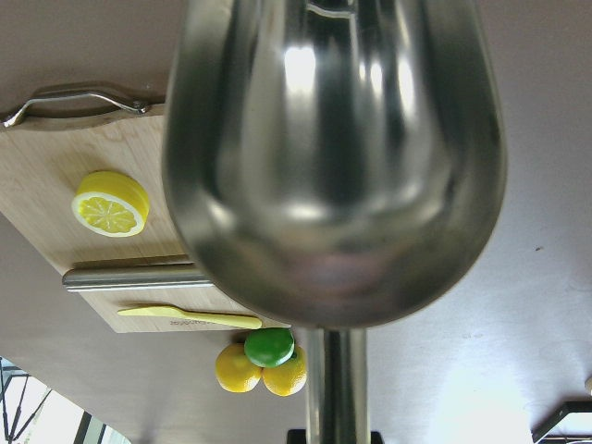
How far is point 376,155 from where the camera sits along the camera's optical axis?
118 millimetres

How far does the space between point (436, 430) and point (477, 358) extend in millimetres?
363

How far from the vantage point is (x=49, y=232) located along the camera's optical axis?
0.410 metres

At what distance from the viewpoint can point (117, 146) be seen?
0.327 meters

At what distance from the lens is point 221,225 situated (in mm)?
113

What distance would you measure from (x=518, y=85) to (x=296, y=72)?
23.5cm

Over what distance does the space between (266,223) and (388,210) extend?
0.033 meters

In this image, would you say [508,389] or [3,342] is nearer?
[3,342]

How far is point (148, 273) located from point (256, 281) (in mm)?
347

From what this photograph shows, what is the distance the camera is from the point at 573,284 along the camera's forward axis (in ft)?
1.567

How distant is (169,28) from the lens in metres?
0.274

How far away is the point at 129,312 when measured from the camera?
1.672ft

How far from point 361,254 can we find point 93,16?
0.843 feet

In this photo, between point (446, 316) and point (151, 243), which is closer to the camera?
point (151, 243)

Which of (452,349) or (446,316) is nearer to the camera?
(446,316)

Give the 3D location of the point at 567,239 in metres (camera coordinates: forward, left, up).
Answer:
(0.419, -0.265, -0.018)

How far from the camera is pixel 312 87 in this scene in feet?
0.406

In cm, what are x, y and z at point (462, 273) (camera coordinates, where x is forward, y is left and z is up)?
(12.4, -4.8, -1.5)

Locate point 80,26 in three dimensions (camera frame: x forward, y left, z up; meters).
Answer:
(0.275, 0.140, 0.125)

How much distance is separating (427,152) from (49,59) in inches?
11.23

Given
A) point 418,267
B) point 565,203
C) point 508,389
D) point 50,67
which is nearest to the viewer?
point 418,267

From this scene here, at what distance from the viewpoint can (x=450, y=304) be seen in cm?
51.8

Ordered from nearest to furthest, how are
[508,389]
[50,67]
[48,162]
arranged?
[50,67] < [48,162] < [508,389]
